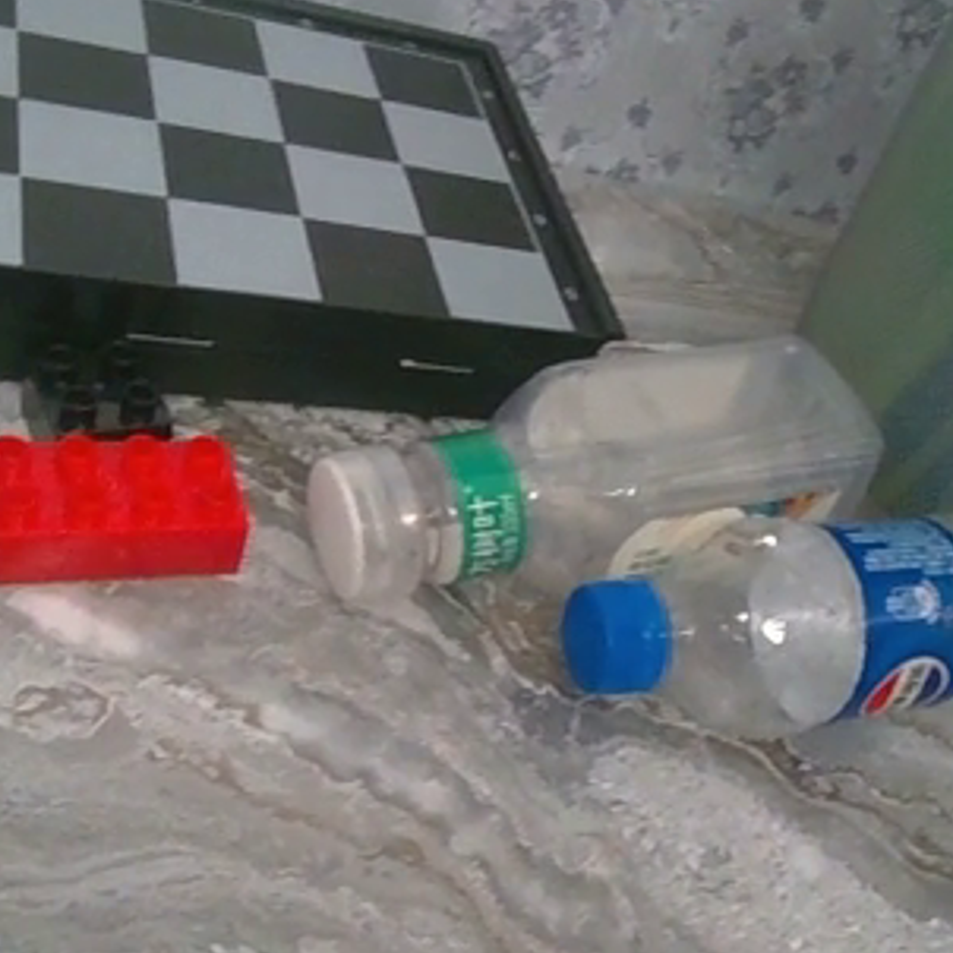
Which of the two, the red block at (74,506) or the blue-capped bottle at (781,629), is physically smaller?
the red block
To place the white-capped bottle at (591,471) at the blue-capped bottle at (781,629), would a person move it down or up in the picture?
down
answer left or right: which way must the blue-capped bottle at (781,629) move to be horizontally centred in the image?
left
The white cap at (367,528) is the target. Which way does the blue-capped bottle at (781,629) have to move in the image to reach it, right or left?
left
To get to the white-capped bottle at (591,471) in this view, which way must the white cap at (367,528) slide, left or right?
right
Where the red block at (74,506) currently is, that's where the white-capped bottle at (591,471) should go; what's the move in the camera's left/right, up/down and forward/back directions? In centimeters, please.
12.8 cm to the left, 1.3 cm down, 3.3 cm back
